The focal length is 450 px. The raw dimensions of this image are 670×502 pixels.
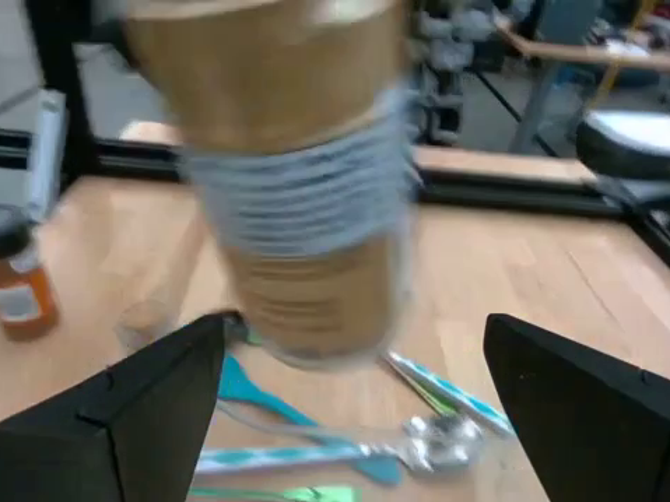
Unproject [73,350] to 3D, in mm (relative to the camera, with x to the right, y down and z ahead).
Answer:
(-213, 81, 353)

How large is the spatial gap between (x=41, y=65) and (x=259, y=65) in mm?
537

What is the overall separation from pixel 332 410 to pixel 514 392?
266 mm

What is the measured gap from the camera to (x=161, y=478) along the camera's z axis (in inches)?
2.85

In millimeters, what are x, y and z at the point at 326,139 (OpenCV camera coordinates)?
(-2, -23, 92)

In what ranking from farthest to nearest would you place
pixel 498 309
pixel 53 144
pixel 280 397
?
pixel 53 144
pixel 498 309
pixel 280 397

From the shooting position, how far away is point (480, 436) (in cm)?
34.2

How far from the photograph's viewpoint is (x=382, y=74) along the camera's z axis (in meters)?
0.093

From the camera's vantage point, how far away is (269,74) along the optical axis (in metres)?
0.084

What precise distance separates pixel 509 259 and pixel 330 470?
1.091 ft

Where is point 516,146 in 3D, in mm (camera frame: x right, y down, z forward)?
(1011, -586, 2586)

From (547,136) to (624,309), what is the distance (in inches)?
102.33

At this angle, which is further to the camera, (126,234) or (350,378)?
(126,234)

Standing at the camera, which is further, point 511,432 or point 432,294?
point 432,294

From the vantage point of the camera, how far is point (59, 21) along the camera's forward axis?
1.520ft

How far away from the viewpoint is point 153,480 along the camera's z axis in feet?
0.228

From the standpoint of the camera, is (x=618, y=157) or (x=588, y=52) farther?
(x=588, y=52)

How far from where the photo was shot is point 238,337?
38.7 cm

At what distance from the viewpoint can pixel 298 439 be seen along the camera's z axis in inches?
12.48

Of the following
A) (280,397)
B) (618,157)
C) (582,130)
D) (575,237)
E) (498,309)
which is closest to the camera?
(280,397)

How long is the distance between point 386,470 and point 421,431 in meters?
0.040

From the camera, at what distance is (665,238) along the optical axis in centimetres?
57.4

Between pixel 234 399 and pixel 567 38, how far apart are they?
2.148 meters
